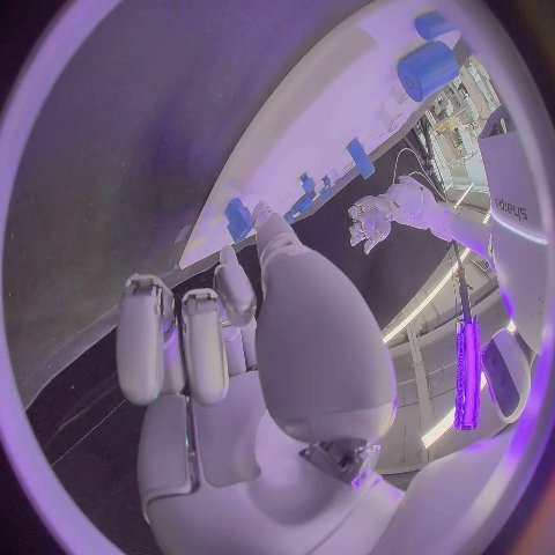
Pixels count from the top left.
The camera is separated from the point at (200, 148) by 0.067 metres.
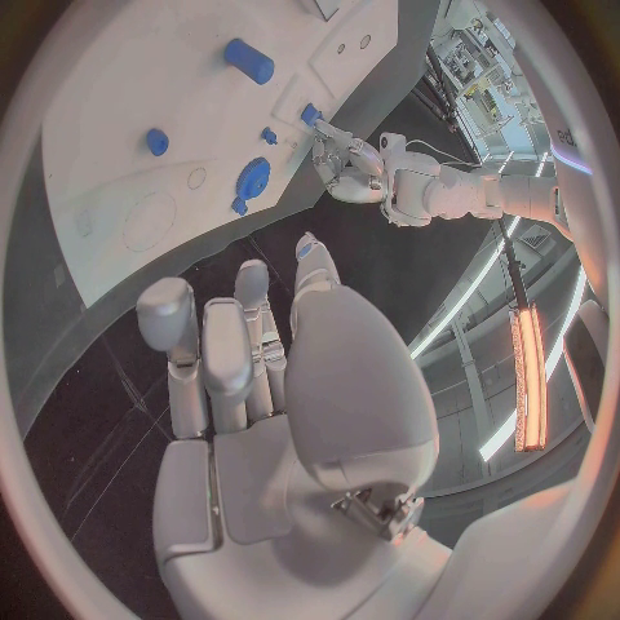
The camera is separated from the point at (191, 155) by 0.109 metres.
